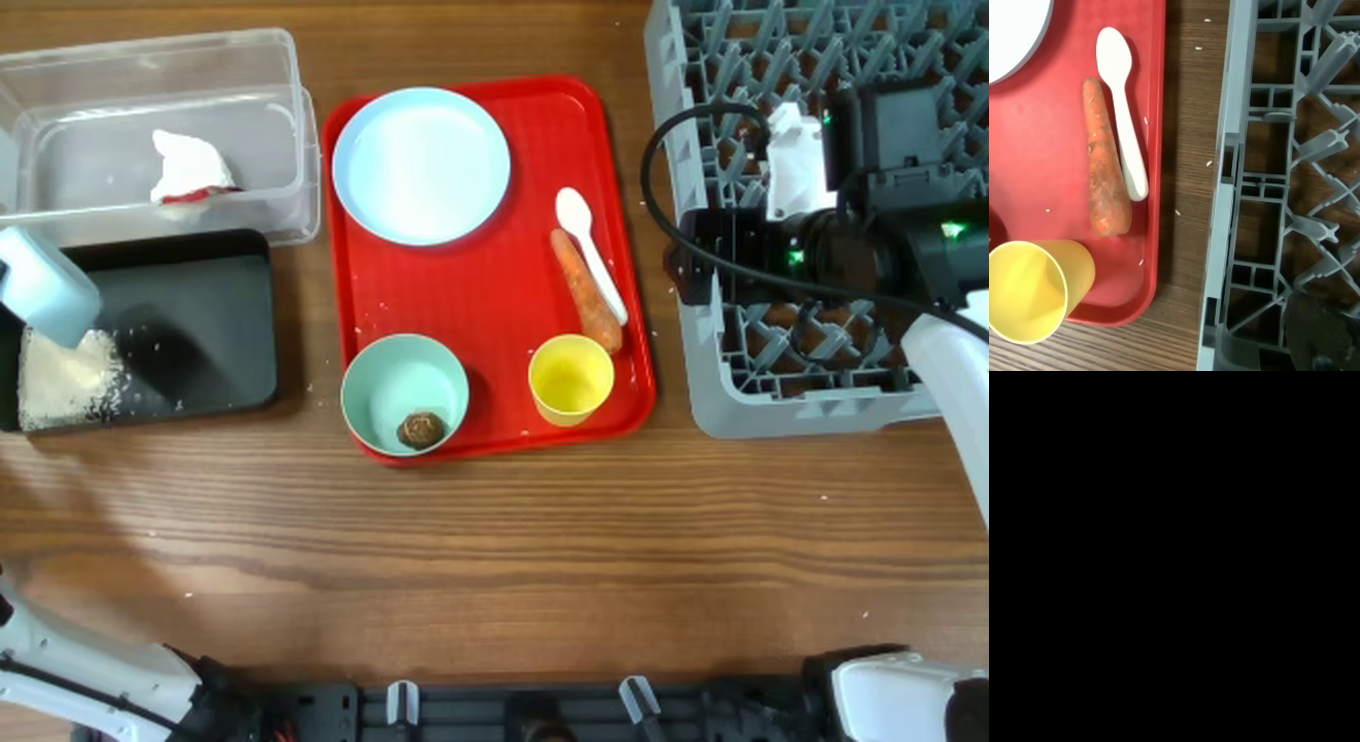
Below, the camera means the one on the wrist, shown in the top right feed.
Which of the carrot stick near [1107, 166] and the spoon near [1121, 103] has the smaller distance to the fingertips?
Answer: That would be the carrot stick.
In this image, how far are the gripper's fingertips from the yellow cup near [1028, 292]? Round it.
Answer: Distance is 22 cm.
